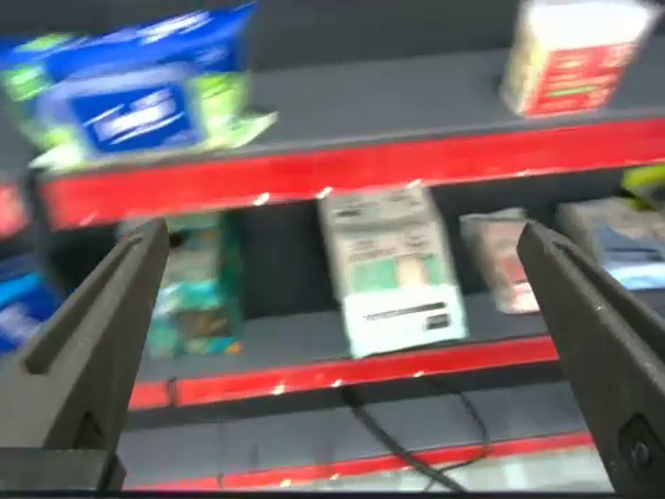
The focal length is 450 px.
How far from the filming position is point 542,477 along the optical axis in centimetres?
106.1

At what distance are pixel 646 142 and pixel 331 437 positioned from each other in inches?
32.49

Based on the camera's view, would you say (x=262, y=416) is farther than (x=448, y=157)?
Yes

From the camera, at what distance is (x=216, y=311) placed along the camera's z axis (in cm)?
62.3

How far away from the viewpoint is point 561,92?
39.7cm

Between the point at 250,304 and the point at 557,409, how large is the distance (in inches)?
30.03

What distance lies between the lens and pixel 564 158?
420 mm

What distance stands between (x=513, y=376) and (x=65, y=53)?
109.2cm

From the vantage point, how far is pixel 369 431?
3.329ft

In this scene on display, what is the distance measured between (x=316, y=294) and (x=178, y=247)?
0.273 meters

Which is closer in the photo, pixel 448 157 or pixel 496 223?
pixel 448 157

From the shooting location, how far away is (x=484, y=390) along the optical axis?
1086 mm

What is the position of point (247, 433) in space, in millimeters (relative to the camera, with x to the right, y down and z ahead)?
(-191, 409, 1006)

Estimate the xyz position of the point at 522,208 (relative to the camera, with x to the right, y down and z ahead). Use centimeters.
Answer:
(37.0, -8.0, 91.1)

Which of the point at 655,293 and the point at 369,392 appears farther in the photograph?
the point at 369,392

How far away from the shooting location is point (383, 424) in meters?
1.032

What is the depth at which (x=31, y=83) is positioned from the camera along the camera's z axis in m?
0.325

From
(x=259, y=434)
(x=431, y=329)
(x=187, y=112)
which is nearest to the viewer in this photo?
(x=187, y=112)

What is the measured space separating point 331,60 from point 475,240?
47.4cm

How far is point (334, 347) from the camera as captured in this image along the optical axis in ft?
2.382

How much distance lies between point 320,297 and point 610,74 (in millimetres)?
524

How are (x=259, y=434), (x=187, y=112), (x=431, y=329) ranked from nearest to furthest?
1. (x=187, y=112)
2. (x=431, y=329)
3. (x=259, y=434)

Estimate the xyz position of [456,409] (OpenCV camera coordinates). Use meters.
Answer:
(0.282, 0.366, 1.056)
